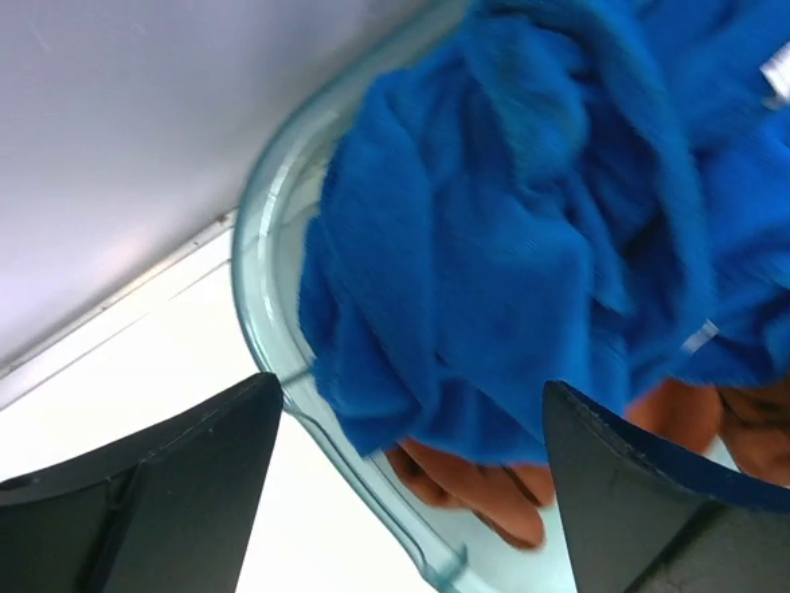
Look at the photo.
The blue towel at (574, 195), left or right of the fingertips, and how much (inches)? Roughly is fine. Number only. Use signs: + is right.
+2
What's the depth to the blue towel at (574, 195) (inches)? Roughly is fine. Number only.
7
